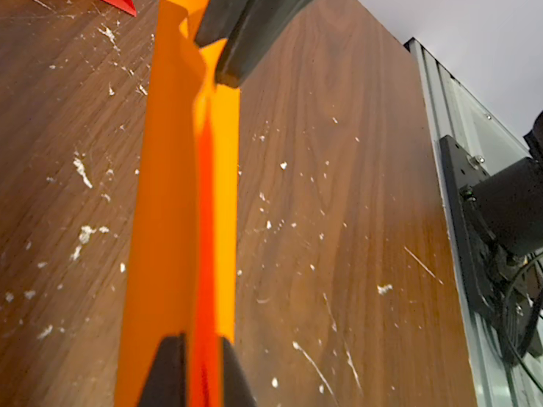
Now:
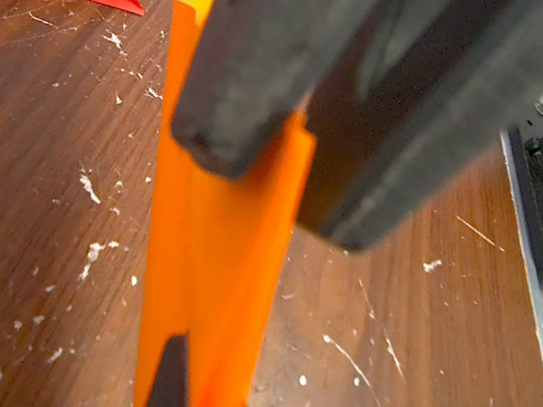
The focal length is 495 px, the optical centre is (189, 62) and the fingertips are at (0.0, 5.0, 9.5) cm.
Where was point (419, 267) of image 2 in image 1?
[373, 288]
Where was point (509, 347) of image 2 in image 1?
[447, 371]
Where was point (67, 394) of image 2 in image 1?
[56, 372]
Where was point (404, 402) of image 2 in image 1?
out of view
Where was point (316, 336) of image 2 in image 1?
[286, 341]
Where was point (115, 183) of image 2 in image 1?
[107, 170]
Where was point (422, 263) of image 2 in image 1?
[376, 285]
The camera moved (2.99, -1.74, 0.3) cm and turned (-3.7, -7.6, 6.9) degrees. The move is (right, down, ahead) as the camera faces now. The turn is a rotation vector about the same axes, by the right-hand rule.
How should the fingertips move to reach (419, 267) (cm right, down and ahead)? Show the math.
Same point in image 1: (373, 288)
Lens distortion: small
Corrected for the turn = (373, 288) rotated by (3.7, 7.6, -6.9) degrees = (471, 235)
Shift in x = 471 − 419 = 52 px
Pixels from centre = 471 − 189 = 282 px
Depth = (focal length × move right − pixels from centre × move ahead) / shift = (495 × 2.99 − 282 × 0.3) / 52 = (1480.05 − 84.6) / 52 = 1395.45 / 52 = 26.8 cm
Right of the camera ≈ 12.5 cm
Down from the camera ≈ 10.3 cm
Offset = (right, down, depth) − fingertips = (12.5, 10.3, 26.8) − (0.0, 5.0, 9.5) = (12.5, 5.3, 17.3) cm
Between the fingers? no
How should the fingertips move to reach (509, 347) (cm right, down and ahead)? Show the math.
Same point in image 1: (447, 371)
Lens distortion: small
Corrected for the turn = (447, 371) rotated by (3.7, 7.6, -6.9) degrees = (562, 314)
Shift in x = 562 − 509 = 53 px
Pixels from centre = 562 − 189 = 373 px
Depth = (focal length × move right − pixels from centre × move ahead) / shift = (495 × 2.99 − 373 × 0.3) / 53 = (1480.05 − 111.9) / 53 = 1368.15 / 53 = 25.8 cm
Right of the camera ≈ 16.7 cm
Down from the camera ≈ 13.8 cm
Offset = (right, down, depth) − fingertips = (16.7, 13.8, 25.8) − (0.0, 5.0, 9.5) = (16.7, 8.8, 16.3) cm
Between the fingers? no
